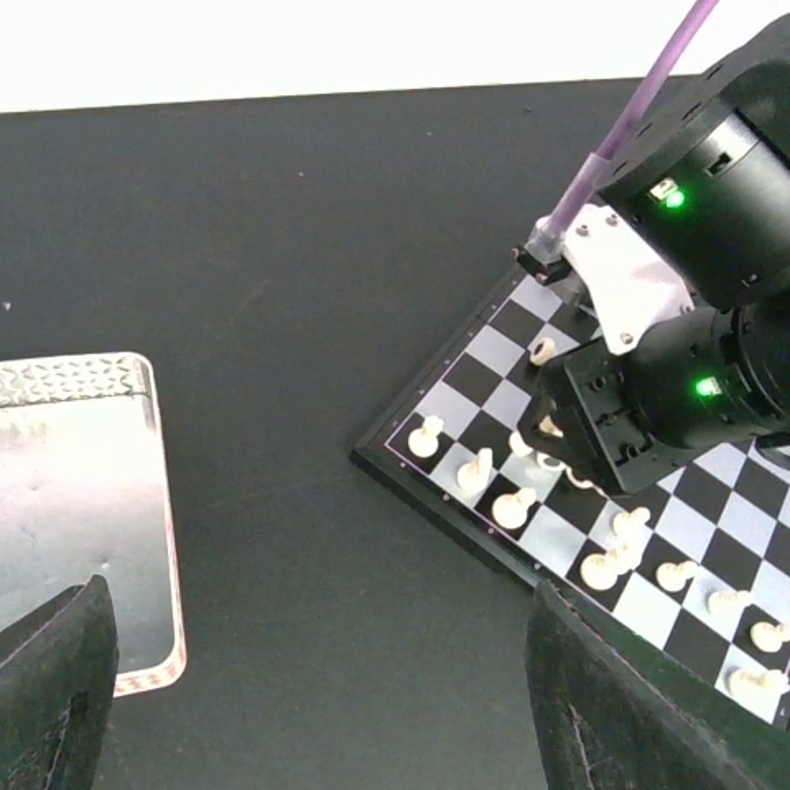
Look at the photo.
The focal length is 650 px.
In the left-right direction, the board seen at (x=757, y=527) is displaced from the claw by 268 mm right.
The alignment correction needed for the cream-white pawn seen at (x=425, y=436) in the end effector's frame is 58 mm right and 117 mm down.
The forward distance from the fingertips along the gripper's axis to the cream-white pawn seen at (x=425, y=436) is 268 mm.
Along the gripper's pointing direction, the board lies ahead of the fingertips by 256 mm.
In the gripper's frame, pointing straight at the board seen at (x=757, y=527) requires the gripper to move down.
